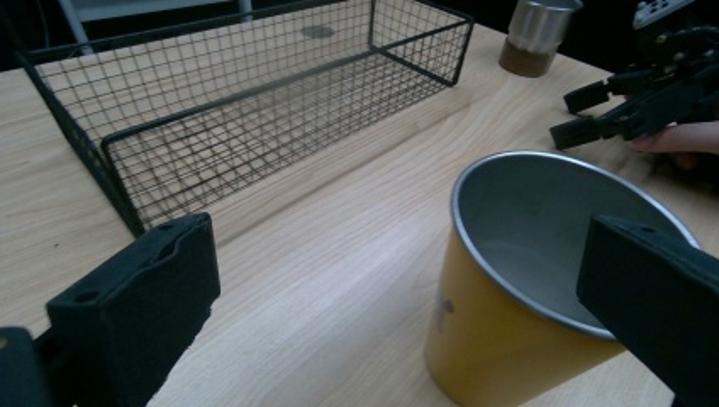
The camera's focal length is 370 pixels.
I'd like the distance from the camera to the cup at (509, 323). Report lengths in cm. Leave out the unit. 11.8
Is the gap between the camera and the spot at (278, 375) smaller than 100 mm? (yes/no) No
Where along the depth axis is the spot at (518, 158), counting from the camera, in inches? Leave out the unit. 6.3
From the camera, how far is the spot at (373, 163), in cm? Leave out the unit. 32.6
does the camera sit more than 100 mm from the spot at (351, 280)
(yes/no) Yes
